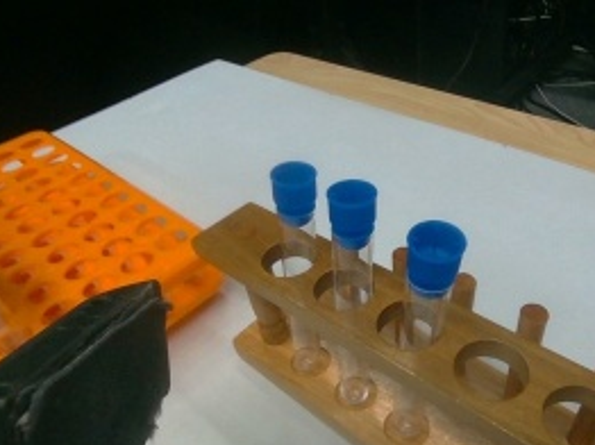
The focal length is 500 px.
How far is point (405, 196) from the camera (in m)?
0.369
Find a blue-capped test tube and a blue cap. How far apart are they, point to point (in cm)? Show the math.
Blue-capped test tube: at (434, 237), depth ≈ 14.1 cm
Blue cap: at (350, 194), depth ≈ 16.0 cm
Gap across the image ≈ 2.9 cm
Depth gap = 16.0 − 14.1 = 1.9 cm
Straight-line distance = √(gap across the image² + depth gap²) = √(2.9² + 1.9²) = 3.5 cm
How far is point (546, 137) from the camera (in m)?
0.451
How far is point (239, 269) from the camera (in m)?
0.198
